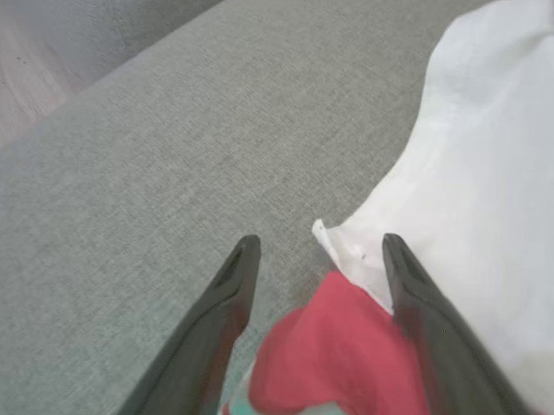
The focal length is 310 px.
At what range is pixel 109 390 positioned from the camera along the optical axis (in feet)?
0.384

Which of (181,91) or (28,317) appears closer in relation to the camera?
(28,317)

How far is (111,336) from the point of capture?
0.125 meters

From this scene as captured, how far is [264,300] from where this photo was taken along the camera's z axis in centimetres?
11.9

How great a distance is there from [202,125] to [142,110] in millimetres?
41

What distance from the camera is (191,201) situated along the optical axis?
0.473ft

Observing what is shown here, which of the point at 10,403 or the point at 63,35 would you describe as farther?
the point at 63,35

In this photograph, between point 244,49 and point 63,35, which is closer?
point 244,49

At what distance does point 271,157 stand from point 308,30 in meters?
0.091

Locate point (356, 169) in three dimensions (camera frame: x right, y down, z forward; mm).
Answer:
(35, -17, 134)

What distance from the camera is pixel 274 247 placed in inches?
5.00

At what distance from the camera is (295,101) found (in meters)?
0.158

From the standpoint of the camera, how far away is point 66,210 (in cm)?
15.7

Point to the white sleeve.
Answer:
(516, 168)

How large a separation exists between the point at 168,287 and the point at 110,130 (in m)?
0.100

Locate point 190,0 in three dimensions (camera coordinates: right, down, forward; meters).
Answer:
(-0.086, -0.210, 0.328)

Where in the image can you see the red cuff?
[326, 351]

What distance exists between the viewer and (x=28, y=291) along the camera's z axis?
0.467 feet

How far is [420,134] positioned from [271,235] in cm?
7.4
